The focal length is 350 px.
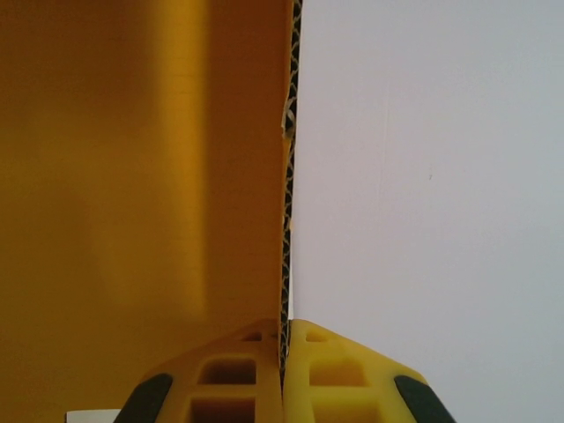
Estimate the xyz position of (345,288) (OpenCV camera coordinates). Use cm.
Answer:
(9.0, 11.2, 49.7)

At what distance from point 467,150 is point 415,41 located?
0.14 metres

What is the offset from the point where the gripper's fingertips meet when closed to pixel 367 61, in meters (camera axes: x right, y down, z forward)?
(0.096, -0.208, 0.301)

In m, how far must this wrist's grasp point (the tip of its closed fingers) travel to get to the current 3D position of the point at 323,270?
0.41

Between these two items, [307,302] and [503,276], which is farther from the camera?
[307,302]

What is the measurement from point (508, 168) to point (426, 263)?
149mm

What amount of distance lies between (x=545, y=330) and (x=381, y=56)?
1.297 feet

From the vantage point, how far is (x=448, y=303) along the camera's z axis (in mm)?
457

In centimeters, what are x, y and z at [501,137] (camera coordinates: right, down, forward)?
(24.1, -8.1, 37.7)

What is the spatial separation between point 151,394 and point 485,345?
0.52m

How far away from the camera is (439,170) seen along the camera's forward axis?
408 mm

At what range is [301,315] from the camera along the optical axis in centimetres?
53.7

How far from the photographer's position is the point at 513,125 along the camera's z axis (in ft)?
1.22

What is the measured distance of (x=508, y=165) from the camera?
384mm

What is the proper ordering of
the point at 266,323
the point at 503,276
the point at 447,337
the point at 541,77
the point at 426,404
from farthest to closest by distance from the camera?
the point at 447,337 > the point at 503,276 > the point at 541,77 > the point at 266,323 > the point at 426,404

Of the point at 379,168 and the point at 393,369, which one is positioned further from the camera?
the point at 379,168

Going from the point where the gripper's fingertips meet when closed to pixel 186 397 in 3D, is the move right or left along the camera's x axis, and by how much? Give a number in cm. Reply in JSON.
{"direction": "left", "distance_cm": 1.8}

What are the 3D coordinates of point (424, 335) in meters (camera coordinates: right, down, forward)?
(0.198, 0.175, 0.482)

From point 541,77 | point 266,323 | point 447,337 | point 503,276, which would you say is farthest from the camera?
point 447,337

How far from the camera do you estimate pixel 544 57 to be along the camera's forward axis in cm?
34.5

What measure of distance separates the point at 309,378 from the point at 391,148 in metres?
0.39

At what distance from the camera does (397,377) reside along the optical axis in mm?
63

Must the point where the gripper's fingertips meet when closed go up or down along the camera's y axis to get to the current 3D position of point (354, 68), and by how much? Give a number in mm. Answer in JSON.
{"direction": "up", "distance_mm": 203}

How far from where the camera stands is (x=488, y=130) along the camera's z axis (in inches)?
14.93

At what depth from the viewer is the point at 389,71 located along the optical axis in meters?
0.39

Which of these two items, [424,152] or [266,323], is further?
[424,152]

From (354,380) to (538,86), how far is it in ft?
1.35
